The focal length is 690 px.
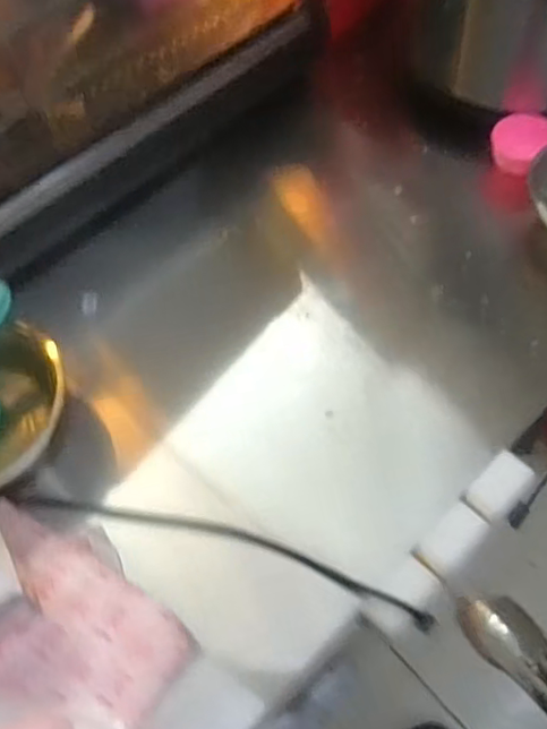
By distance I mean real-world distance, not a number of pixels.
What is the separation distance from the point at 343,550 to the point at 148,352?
539 millimetres

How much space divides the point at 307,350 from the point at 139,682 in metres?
0.419

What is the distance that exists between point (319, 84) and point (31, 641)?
1002mm

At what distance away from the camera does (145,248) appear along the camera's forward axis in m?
1.122

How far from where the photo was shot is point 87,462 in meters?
0.914

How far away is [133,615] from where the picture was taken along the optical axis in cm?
70.3

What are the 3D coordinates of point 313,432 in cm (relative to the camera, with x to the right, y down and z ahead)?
(5.2, 8.6, 83.9)

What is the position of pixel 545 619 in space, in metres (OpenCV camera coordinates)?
(0.622, 0.584, 1.492)

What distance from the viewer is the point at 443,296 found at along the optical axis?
2.966ft

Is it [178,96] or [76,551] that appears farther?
[178,96]

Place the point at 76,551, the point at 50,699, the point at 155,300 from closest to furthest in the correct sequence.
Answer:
1. the point at 50,699
2. the point at 76,551
3. the point at 155,300

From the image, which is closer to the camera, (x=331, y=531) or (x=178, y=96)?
(x=331, y=531)

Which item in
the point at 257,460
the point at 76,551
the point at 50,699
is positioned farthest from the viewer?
the point at 257,460

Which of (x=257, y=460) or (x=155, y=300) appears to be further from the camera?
(x=155, y=300)

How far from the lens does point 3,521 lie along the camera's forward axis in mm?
770

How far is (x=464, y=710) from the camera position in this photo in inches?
50.58

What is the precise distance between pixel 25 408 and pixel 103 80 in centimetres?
43.3

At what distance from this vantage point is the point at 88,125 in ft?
3.114

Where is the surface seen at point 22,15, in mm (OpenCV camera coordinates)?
(-283, -398, 850)

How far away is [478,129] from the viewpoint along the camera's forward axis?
993 millimetres

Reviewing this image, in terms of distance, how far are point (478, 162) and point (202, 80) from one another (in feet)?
1.357

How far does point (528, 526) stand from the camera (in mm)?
1521

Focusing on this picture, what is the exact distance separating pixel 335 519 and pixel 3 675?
1.242ft
